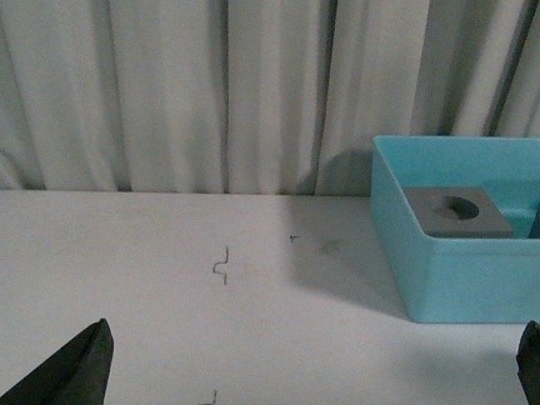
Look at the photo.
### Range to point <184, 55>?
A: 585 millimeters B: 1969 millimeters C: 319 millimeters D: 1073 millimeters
A

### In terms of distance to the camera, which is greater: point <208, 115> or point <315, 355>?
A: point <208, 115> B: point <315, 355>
A

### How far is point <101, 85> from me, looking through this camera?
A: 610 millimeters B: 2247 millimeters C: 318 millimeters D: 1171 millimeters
A

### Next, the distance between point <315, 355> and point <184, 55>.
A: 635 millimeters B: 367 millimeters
B

